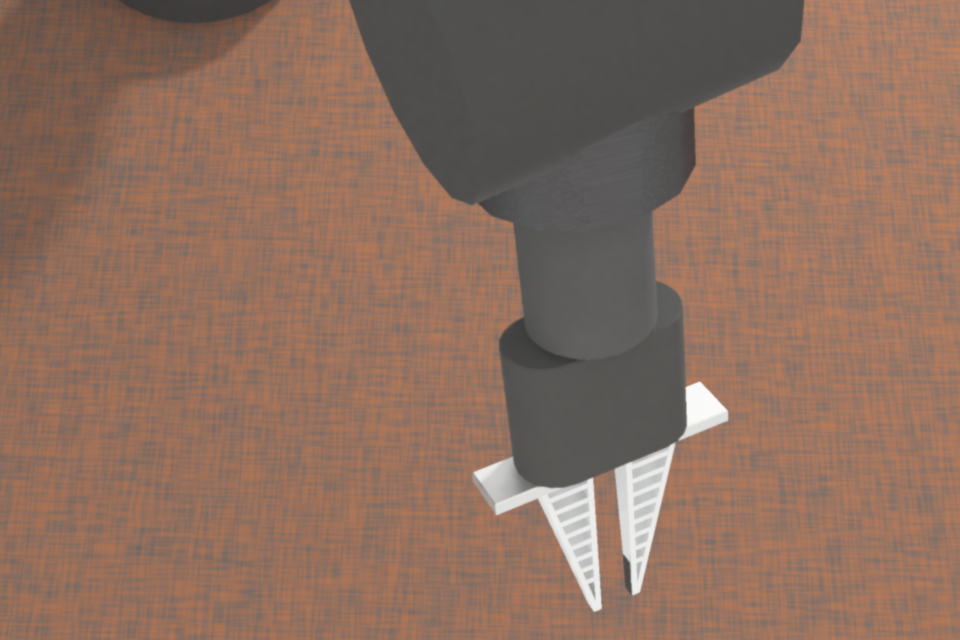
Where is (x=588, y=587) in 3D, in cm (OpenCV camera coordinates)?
(4.6, 11.4, 70.7)

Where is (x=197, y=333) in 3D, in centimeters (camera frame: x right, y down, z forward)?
(-15.0, 0.7, 88.0)

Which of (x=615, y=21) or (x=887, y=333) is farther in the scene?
(x=887, y=333)

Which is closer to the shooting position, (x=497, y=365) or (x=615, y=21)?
(x=615, y=21)

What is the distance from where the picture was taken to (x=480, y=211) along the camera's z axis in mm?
914

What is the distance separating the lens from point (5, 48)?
0.953m

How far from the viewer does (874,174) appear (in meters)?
0.929

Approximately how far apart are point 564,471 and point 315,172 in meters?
0.339

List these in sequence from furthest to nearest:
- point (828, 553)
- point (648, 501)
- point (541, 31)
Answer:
1. point (828, 553)
2. point (648, 501)
3. point (541, 31)

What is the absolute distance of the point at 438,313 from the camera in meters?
0.888

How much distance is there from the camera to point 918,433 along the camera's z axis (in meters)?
0.864

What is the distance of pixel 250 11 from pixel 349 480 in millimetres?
294

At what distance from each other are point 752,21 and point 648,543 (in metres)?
0.269

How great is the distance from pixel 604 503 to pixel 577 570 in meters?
0.150

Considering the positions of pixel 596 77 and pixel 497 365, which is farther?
pixel 497 365

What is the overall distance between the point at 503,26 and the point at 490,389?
1.330 ft

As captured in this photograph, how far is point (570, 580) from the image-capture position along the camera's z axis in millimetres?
828

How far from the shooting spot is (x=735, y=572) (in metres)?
0.831

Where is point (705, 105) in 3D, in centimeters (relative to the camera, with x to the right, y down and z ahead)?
(12.9, -12.3, 94.6)

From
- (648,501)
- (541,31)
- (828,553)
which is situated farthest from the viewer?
(828,553)

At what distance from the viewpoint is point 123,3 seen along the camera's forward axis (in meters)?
0.963

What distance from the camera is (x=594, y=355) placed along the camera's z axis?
0.607 meters

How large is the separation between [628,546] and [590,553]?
0.066 feet
